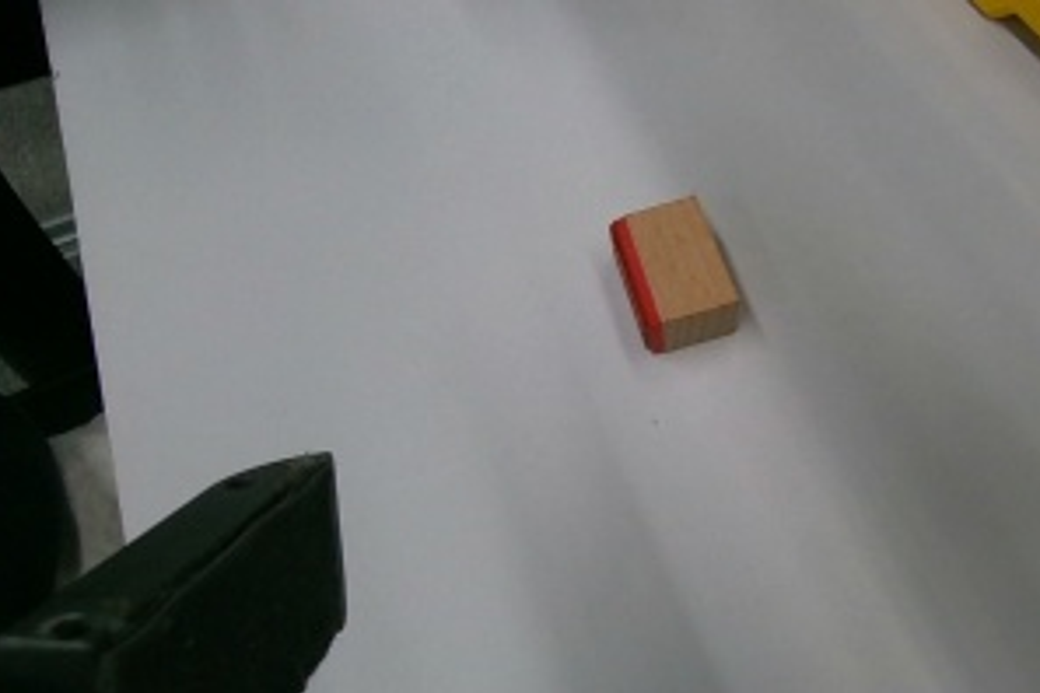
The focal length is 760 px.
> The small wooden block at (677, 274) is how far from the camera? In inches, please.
I'd say 7.6 inches.
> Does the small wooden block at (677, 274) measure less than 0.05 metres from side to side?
yes
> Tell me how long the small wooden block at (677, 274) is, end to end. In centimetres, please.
Roughly 3.8 centimetres.
